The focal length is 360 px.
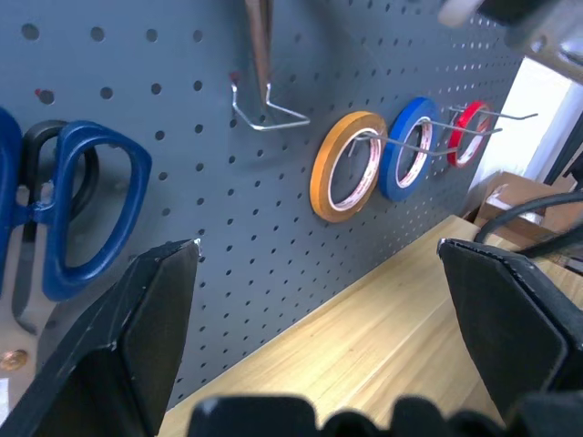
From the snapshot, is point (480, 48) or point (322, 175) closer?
point (322, 175)

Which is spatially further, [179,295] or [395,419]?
[179,295]

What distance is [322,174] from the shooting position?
292mm

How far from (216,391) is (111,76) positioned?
27.8 centimetres

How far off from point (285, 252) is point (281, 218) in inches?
1.57

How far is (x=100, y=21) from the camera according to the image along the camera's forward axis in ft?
0.48

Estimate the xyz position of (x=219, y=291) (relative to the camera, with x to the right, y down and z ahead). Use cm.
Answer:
(-5.6, 5.7, 28.5)

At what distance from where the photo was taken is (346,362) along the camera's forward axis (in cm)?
37.0

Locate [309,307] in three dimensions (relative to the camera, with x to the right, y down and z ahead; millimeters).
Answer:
(21, 98, 408)

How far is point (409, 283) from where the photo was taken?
0.48 metres

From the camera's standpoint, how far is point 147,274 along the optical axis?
0.247 ft

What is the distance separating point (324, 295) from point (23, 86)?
346 mm

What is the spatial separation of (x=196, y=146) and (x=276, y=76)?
68 mm

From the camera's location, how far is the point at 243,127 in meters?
0.23

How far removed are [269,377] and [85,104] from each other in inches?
11.22

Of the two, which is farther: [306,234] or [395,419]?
[306,234]

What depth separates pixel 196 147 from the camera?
0.684 feet

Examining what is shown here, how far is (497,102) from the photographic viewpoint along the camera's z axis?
541 mm

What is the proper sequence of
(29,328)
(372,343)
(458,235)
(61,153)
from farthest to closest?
1. (458,235)
2. (372,343)
3. (29,328)
4. (61,153)

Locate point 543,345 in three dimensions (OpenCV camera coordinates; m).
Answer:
(0.047, 0.023, 0.065)

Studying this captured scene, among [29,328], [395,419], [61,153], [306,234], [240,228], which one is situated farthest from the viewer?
[306,234]

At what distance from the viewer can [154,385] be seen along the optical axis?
0.236ft

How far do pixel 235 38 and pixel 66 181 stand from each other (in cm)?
11.9
